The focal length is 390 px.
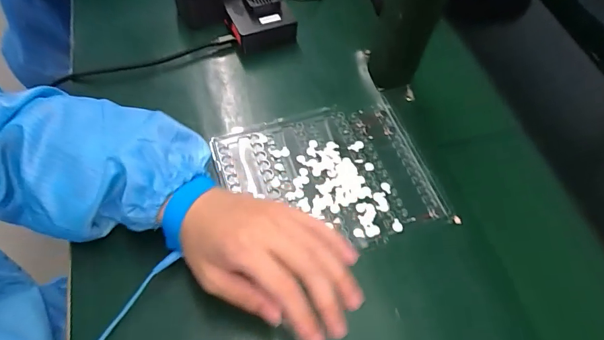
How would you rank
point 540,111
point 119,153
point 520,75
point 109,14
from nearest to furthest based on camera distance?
point 119,153, point 109,14, point 520,75, point 540,111

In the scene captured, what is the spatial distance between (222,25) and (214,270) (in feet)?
1.19

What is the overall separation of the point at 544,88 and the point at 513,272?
631 millimetres

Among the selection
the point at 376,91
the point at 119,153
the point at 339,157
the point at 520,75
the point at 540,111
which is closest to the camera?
the point at 119,153

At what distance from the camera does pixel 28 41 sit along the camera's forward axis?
0.83 metres

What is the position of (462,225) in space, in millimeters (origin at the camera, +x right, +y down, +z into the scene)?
(163, 57, 389)

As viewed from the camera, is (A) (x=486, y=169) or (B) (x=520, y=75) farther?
(B) (x=520, y=75)

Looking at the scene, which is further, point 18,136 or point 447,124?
point 447,124

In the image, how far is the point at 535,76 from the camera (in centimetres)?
80.8

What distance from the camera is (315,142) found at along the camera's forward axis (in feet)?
1.39

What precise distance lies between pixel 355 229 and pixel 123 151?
0.721 feet

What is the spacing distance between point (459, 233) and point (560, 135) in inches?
28.65

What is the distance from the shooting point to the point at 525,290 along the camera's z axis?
36.3 centimetres

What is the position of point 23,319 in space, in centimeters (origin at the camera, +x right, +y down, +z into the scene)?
(-26.8, 14.4, 36.9)

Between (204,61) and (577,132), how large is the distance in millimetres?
877

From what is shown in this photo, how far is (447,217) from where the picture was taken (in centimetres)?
39.1

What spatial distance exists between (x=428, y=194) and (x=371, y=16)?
32.4 centimetres

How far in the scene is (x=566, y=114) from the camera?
88.4 cm

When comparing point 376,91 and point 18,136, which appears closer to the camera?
point 18,136

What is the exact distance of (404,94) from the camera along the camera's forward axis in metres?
0.47

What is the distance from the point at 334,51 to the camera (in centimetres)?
53.2

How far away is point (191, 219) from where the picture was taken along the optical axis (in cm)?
29.0

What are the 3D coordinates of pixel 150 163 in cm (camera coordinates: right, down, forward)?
(-12.1, -0.5, 30.8)
